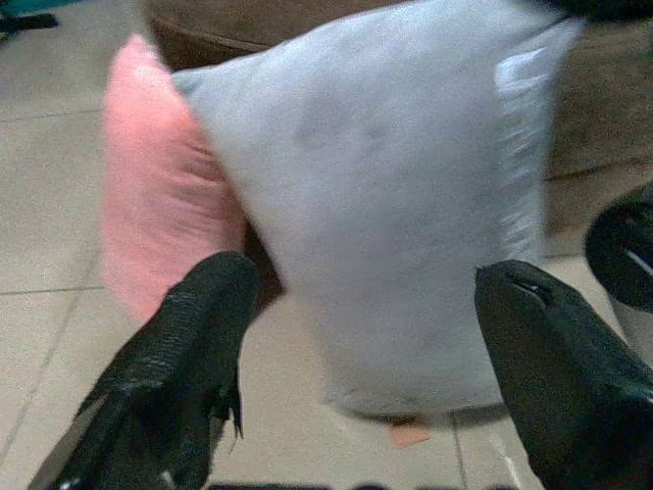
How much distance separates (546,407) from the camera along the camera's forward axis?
7.3 cm

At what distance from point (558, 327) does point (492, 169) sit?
223mm

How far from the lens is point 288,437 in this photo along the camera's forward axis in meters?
0.523

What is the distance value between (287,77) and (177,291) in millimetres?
248

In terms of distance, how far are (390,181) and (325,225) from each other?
6.1cm

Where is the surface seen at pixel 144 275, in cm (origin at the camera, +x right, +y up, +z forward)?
(-23.3, -3.6, 51.4)

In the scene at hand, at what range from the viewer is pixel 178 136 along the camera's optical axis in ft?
1.296

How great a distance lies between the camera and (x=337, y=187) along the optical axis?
301mm

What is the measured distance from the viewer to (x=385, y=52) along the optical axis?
26.6cm

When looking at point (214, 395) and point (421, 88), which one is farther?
point (421, 88)

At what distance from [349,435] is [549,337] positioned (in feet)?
1.655

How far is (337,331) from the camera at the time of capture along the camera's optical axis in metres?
0.394

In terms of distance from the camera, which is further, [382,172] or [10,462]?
[10,462]

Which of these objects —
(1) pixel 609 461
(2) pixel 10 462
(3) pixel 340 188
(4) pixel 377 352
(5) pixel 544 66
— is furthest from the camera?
(2) pixel 10 462

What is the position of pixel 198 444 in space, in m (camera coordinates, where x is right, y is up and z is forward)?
(-0.022, -0.033, 0.069)

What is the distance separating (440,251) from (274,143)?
14.6cm

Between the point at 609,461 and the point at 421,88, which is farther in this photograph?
the point at 421,88

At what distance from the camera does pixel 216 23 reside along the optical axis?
393 mm

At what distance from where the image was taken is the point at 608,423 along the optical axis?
0.197 feet

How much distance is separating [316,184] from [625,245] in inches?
9.50

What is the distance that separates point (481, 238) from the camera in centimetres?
29.9

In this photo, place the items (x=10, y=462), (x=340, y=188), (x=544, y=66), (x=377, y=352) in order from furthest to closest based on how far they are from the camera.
(x=10, y=462), (x=377, y=352), (x=340, y=188), (x=544, y=66)

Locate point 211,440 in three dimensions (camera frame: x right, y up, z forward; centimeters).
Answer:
(-2.1, -3.5, 7.4)
